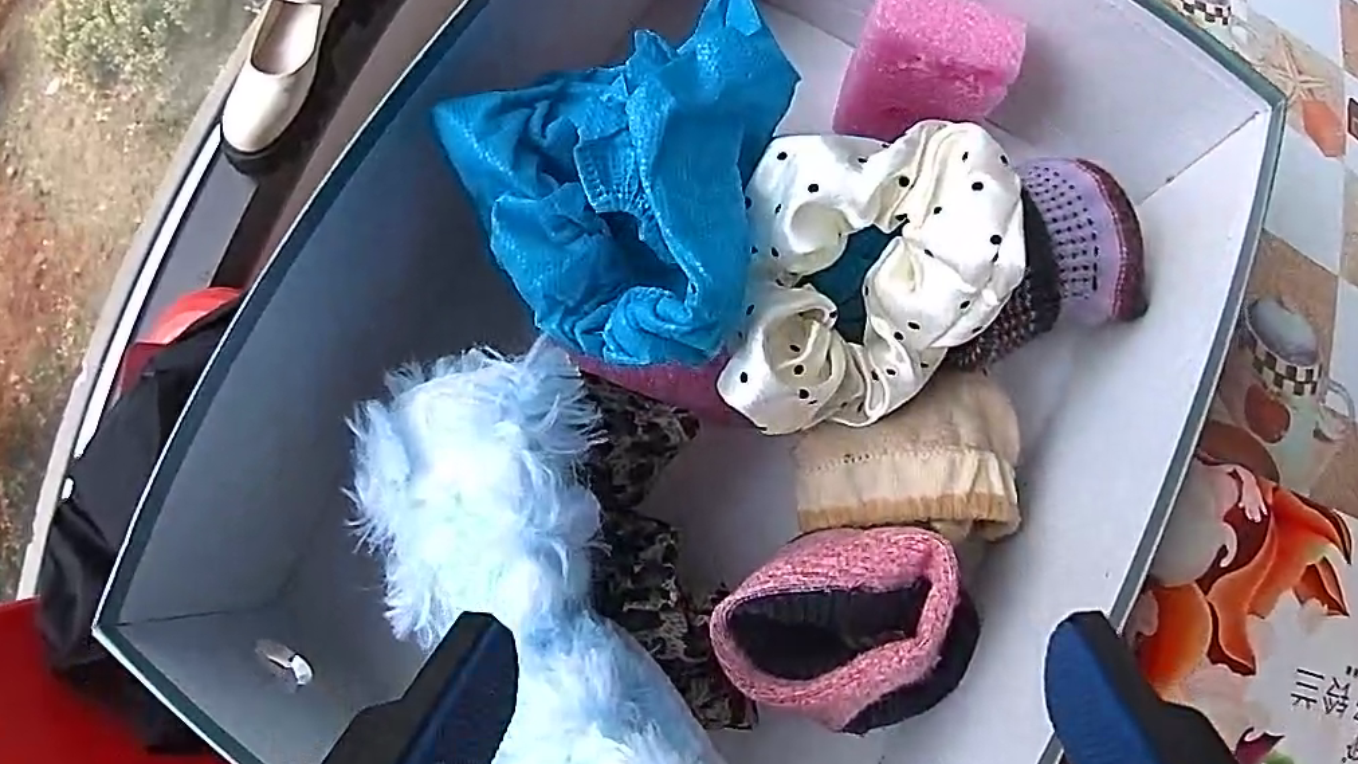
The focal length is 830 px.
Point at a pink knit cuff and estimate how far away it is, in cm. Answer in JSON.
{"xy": [843, 631], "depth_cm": 20.5}
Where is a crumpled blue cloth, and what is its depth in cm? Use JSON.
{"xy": [612, 189], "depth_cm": 17.0}
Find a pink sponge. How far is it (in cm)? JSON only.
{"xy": [934, 51], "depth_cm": 22.3}
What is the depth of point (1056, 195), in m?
0.233
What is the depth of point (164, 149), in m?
1.337
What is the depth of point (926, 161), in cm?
18.3
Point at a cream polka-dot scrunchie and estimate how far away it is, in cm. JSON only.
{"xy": [883, 270], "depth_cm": 18.7}
